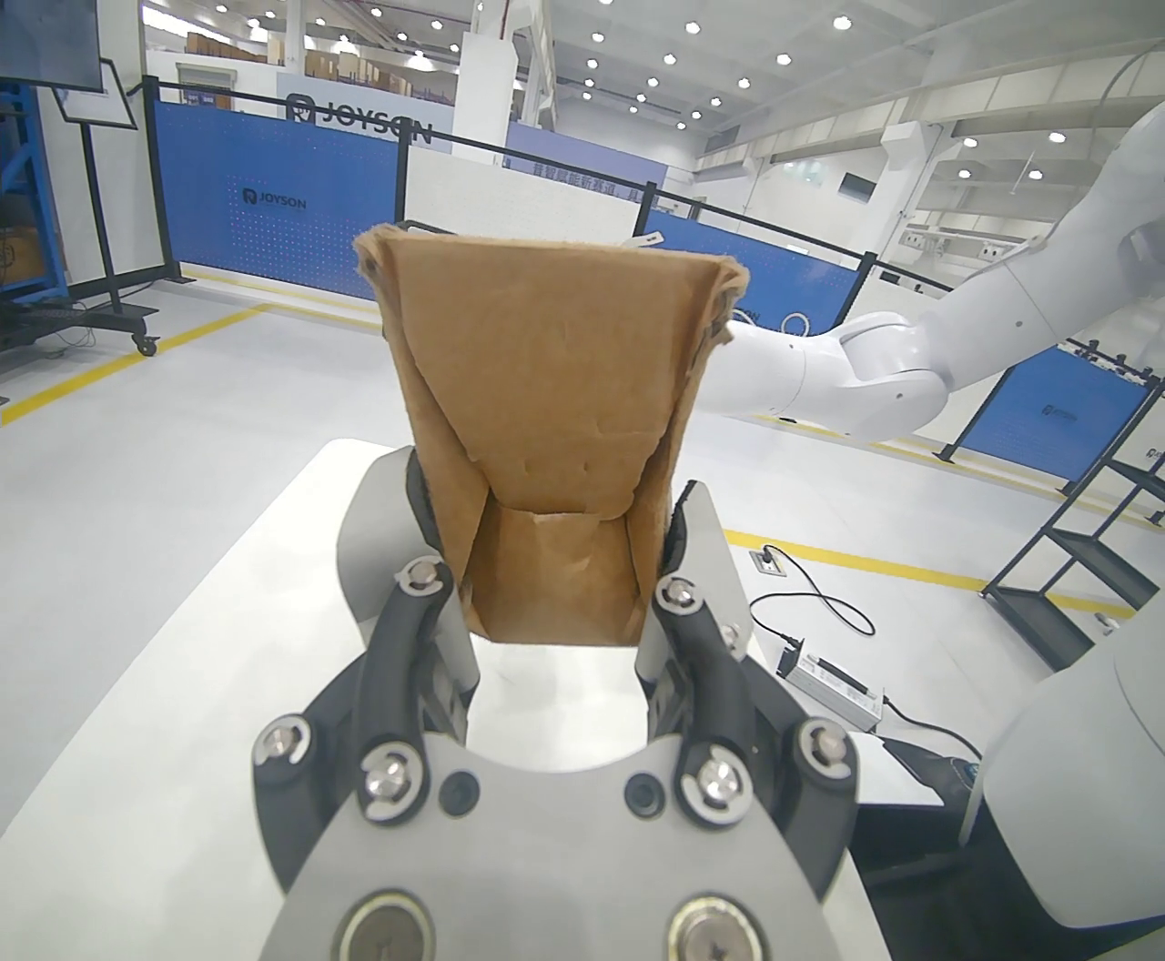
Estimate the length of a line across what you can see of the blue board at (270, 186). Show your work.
Real size ≈ 92.8 cm
Endpoints: (252, 274), (284, 120)
Apparent size = √((284 - 252)² + (274 - 120)²) = 157 px
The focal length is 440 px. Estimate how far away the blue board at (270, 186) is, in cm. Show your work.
Depth = focal length × real size / apparent size = 440 × 92.8 / 157 = 260.1 cm
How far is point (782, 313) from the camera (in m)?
2.803
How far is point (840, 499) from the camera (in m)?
2.302
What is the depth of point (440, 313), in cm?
8.5
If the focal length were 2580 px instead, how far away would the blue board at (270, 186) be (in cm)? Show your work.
Depth = focal length × real size / apparent size = 2580 × 92.8 / 157 = 1525.0 cm
